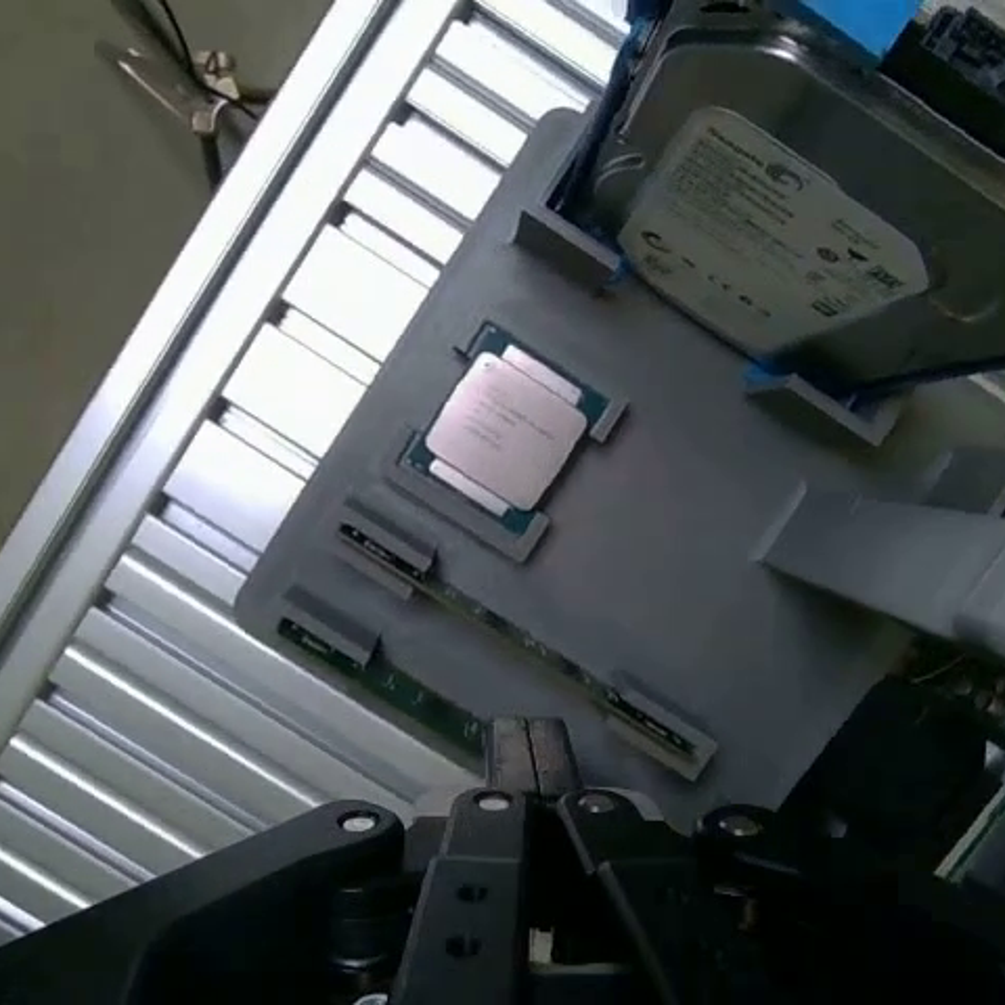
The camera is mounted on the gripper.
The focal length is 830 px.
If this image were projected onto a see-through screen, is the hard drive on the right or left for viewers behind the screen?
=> left
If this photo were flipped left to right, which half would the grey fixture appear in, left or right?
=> left
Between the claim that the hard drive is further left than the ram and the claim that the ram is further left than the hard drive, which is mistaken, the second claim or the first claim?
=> the first claim
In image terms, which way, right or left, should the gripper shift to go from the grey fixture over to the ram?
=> left
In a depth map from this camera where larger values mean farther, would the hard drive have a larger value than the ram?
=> no
